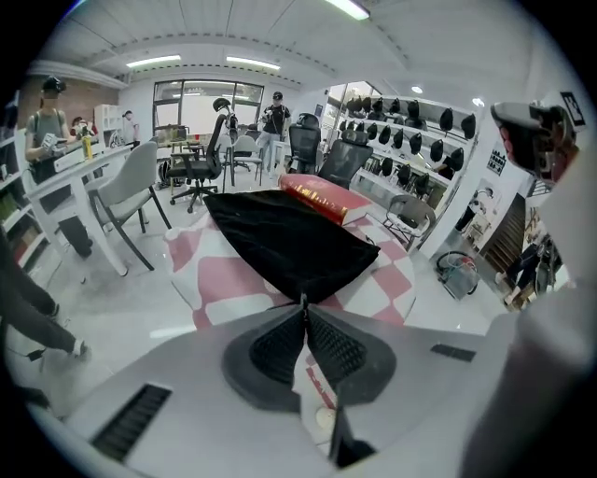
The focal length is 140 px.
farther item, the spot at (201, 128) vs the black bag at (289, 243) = The spot at (201, 128).
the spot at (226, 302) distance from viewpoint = 143 mm.
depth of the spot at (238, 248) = 195 mm.
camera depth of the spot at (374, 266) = 247 mm.
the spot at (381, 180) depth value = 1785 mm.
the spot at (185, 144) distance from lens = 1309 mm.
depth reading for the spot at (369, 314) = 166 mm.
